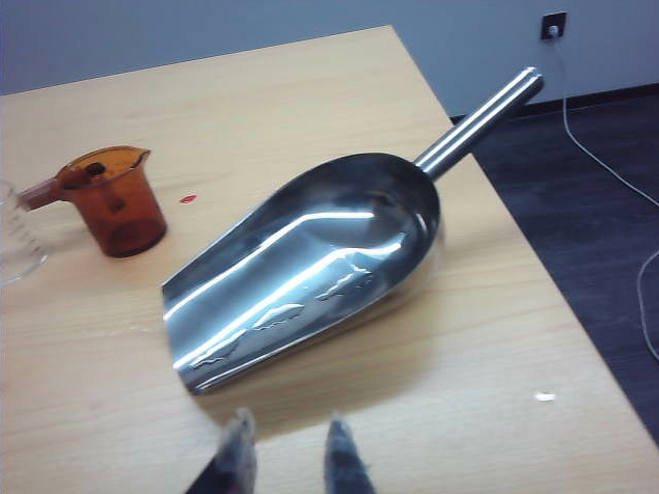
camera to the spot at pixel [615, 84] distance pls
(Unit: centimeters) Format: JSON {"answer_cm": 200.3}
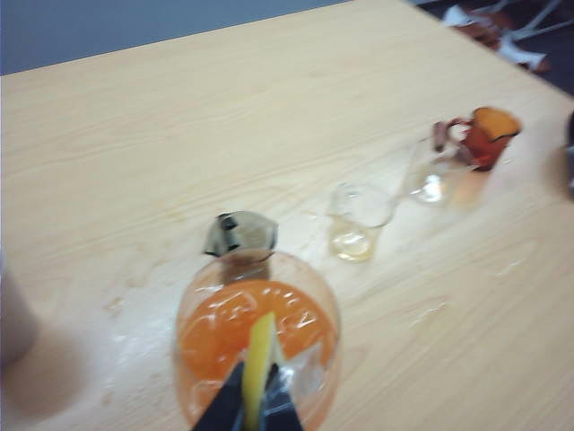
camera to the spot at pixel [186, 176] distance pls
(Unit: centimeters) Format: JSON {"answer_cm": 47.7}
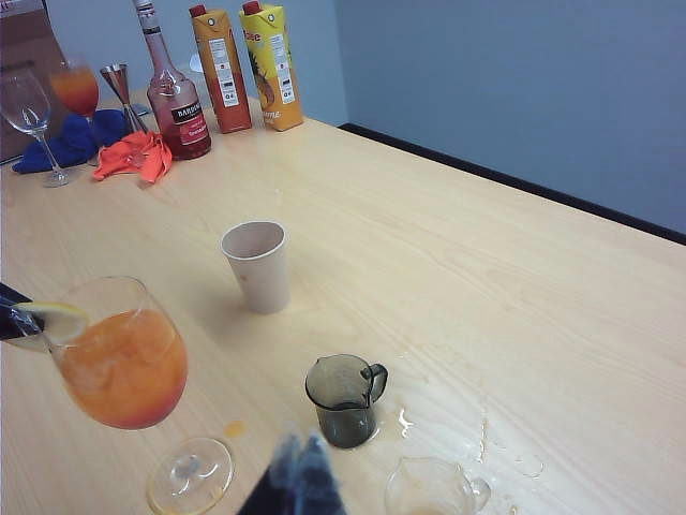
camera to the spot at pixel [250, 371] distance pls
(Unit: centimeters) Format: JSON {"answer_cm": 51.4}
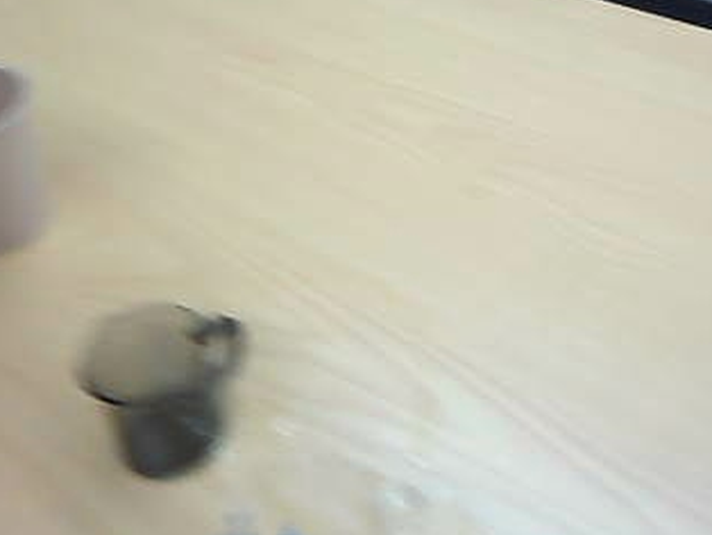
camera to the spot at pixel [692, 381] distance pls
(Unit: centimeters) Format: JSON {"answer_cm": 50.2}
